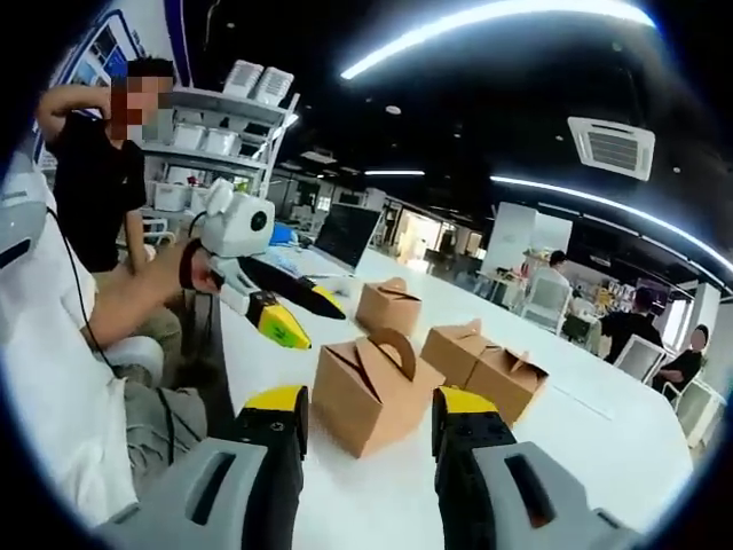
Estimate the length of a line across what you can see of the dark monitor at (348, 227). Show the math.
Physical span ≈ 23.0 cm
Endpoints: (333, 260), (358, 207)
Span in pixels = √((358 − 333)² + (260 − 207)²) = 59 px
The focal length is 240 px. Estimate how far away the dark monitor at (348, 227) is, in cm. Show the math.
Distance from the camera = focal length × physical span / span in pixels = 240 × 23.0 / 59 = 93.6 cm
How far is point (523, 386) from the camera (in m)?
0.233
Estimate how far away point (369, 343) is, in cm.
24.6
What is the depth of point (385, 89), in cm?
237.7
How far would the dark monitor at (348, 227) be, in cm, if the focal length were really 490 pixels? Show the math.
Distance from the camera = focal length × physical span / span in pixels = 490 × 23.0 / 59 = 191.0 cm
